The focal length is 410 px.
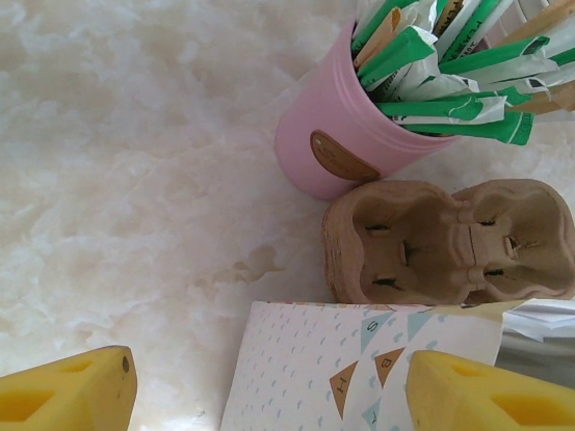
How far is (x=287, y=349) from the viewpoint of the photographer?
22.1cm

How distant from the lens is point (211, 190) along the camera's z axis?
1.165 feet

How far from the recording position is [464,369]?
0.268 feet

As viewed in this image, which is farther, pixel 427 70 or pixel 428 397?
pixel 427 70

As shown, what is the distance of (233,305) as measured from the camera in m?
0.341

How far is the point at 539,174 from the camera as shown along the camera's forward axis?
468mm

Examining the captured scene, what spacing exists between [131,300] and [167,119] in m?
0.158

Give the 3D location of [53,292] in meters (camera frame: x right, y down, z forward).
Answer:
(-0.179, 0.059, 0.303)

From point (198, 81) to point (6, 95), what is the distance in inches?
6.20

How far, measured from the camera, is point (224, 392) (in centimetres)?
32.3

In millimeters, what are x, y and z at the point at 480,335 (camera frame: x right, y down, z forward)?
(49, 30, 104)

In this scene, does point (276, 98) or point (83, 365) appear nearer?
point (83, 365)

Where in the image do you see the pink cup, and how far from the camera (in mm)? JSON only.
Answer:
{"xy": [333, 134], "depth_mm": 281}

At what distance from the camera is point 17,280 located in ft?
0.974

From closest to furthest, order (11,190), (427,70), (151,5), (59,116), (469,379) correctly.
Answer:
1. (469,379)
2. (427,70)
3. (11,190)
4. (59,116)
5. (151,5)

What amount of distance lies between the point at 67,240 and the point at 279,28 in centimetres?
28.1

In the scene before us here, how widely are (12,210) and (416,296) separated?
1.039 ft

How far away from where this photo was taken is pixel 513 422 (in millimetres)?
63
